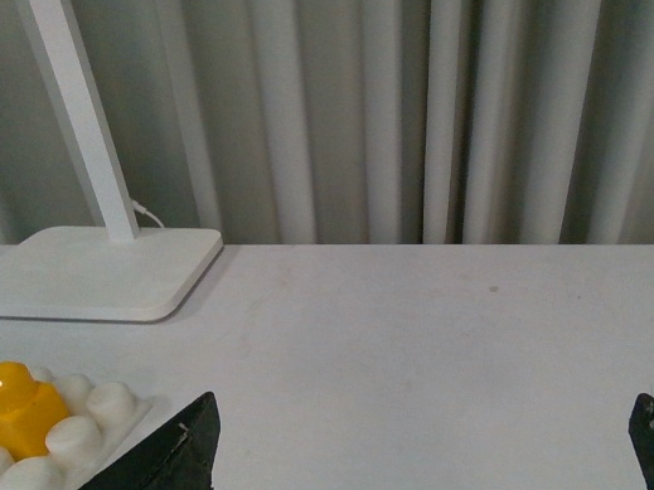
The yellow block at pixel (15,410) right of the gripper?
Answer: Nope.
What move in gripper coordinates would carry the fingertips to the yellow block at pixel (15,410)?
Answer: 20.9 centimetres to the left; 12.7 centimetres down; 13.2 centimetres forward.
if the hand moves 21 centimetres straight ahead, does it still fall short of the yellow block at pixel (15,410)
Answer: Nope.
